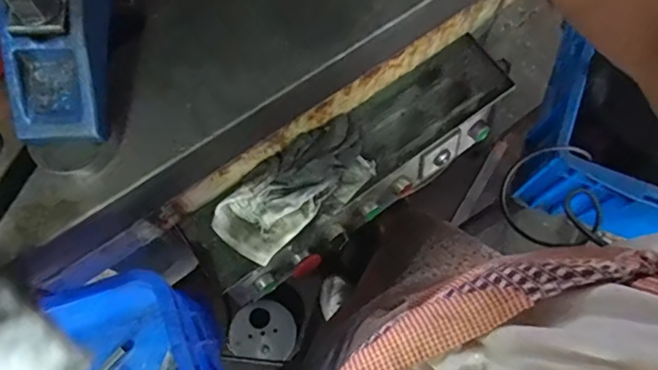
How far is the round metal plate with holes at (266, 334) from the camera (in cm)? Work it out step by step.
Edge pixels: (228, 331), (297, 331)
Real size ~ 16.0 cm
Size in pixels = 297 - 228 = 69 px
Focal length ~ 520 px
Distance from the camera = focal length * real size / size in pixels = 520 * 16.0 / 69 = 120.6 cm
